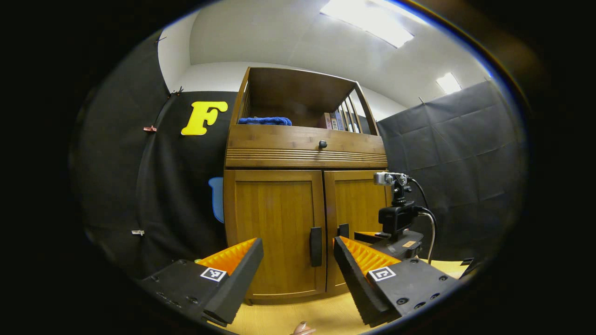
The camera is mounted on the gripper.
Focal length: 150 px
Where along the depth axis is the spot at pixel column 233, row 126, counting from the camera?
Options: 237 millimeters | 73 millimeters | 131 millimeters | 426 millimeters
426 millimeters

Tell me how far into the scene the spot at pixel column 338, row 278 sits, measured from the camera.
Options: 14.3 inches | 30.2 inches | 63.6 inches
14.3 inches

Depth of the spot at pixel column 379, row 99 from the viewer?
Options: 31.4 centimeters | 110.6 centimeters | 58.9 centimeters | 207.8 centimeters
207.8 centimeters

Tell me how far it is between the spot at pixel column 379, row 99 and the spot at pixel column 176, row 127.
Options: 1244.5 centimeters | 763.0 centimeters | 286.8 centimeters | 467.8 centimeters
286.8 centimeters

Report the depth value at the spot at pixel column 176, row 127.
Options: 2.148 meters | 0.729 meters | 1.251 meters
0.729 meters

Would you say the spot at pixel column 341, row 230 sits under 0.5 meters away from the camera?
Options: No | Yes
Yes

